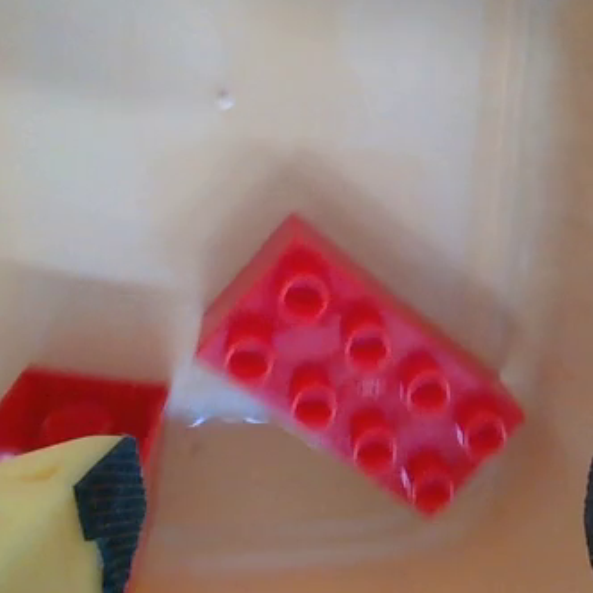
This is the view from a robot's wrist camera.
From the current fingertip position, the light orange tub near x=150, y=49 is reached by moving 1.7 inches left, 1.6 inches up and 2.7 inches forward.
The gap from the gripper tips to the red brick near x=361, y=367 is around 1.6 inches.
